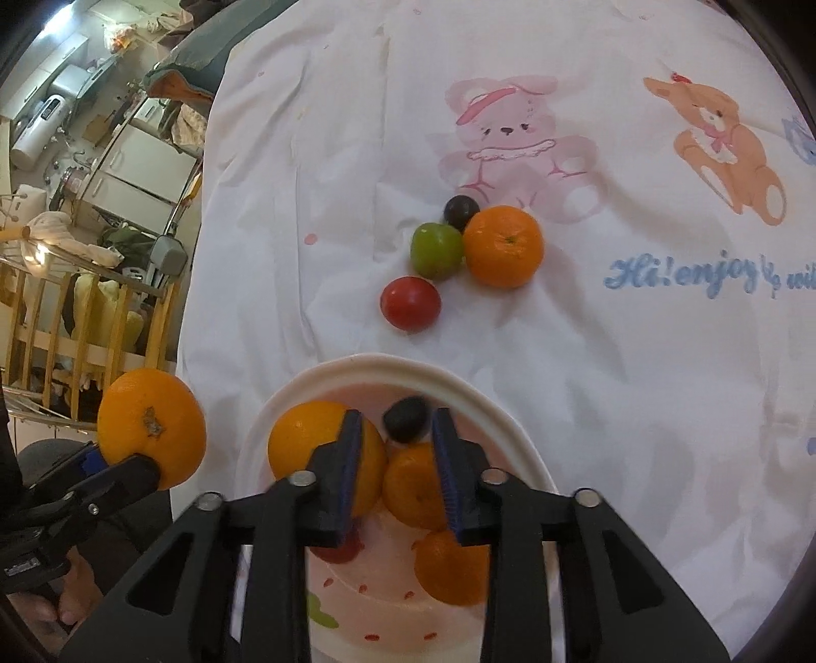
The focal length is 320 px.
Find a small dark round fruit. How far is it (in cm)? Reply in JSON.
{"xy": [406, 417], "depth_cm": 15.0}
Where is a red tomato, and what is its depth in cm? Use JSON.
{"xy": [409, 300], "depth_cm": 16.2}
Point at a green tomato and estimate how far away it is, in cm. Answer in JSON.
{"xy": [437, 247], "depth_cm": 15.8}
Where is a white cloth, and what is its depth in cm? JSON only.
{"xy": [664, 392], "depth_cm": 10.2}
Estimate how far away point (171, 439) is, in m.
0.109
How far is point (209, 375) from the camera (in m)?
0.214
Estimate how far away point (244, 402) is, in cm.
21.0
